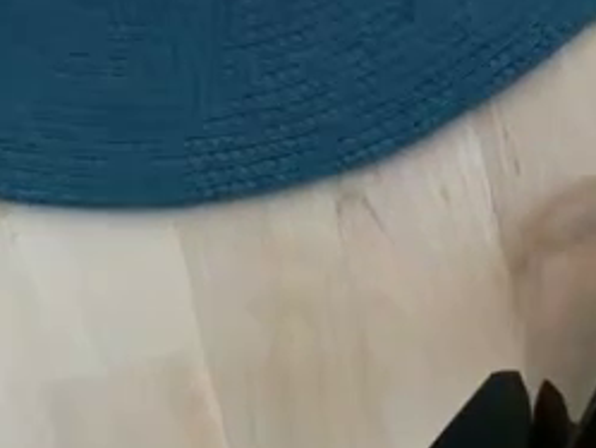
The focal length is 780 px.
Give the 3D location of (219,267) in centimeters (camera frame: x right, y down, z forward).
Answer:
(-2.2, 1.3, 24.1)

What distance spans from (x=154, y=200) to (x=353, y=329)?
0.069 meters

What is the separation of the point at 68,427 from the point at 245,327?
0.059 meters

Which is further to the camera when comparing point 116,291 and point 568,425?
point 116,291

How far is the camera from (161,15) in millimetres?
243

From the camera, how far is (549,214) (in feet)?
0.761

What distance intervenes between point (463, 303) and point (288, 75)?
3.40 inches

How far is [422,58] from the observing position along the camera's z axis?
23.4cm

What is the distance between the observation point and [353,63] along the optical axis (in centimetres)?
23.6

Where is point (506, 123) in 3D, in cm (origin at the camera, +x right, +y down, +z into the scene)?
(6.5, -3.1, 23.5)

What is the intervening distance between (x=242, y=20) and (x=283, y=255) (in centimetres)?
7.1

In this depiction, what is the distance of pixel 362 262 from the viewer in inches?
9.33

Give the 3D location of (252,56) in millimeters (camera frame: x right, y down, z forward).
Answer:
(-12, -49, 239)

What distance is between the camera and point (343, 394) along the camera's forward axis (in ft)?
0.770

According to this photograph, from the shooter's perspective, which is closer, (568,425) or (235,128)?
(568,425)

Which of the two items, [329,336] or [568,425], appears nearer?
[568,425]

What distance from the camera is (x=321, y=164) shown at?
0.235 meters

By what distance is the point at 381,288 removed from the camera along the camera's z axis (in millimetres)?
236

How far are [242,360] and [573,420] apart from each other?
164 mm

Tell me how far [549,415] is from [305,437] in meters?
0.156

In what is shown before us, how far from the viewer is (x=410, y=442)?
232mm
